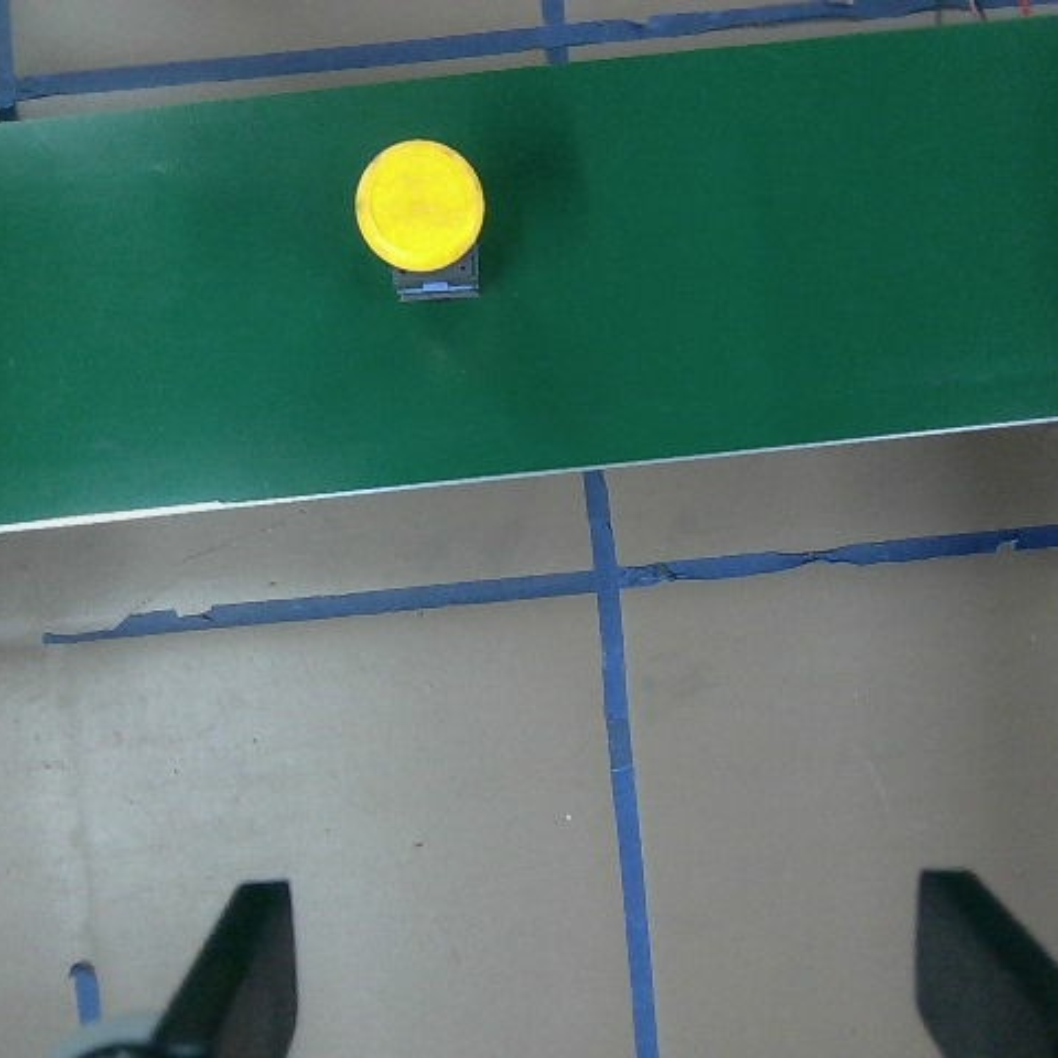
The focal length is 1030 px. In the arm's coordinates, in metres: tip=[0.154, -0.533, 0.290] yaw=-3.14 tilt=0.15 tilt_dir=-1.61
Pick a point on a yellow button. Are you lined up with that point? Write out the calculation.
Yellow button: at (417, 192)
Going straight down, the gripper lands at: (549, 687)
Gap right in the image ~ -0.042 m
Gap up in the image ~ 0.175 m
Image right, in the arm's axes = (cos(yaw), sin(yaw)) = (cos(-3.14), sin(-3.14)) = (-1.000, -0.002)
Image up, in the arm's axes = (-sin(yaw), cos(yaw)) = (0.002, -1.000)
Move = gap right * image right + gap up * image up = -0.042 * (-1.000, -0.002) + 0.175 * (0.002, -1.000) = (0.042, -0.175) m
New position = tip + move = (0.154, -0.533) + (0.042, -0.175) = (0.196, -0.708) m
Distance to move = sqrt(0.042**2 + (-0.175)**2) = 0.180 m
Lined up (within 0.02 m)? 0.180 >= 0.02, so no
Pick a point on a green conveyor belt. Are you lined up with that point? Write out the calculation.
Green conveyor belt: at (931, 230)
Going straight down, the gripper lands at: (549, 687)
Gap right in the image ~ 0.143 m
Gap up in the image ~ 0.175 m
Image right, in the arm's axes = (cos(yaw), sin(yaw)) = (cos(-3.14), sin(-3.14)) = (-1.000, -0.002)
Image up, in the arm's axes = (-sin(yaw), cos(yaw)) = (0.002, -1.000)
Move = gap right * image right + gap up * image up = 0.143 * (-1.000, -0.002) + 0.175 * (0.002, -1.000) = (-0.143, -0.175) m
New position = tip + move = (0.154, -0.533) + (-0.143, -0.175) = (0.011, -0.708) m
Distance to move = sqrt((-0.143)**2 + (-0.175)**2) = 0.226 m
Lined up (within 0.02 m)? 0.226 >= 0.02, so no
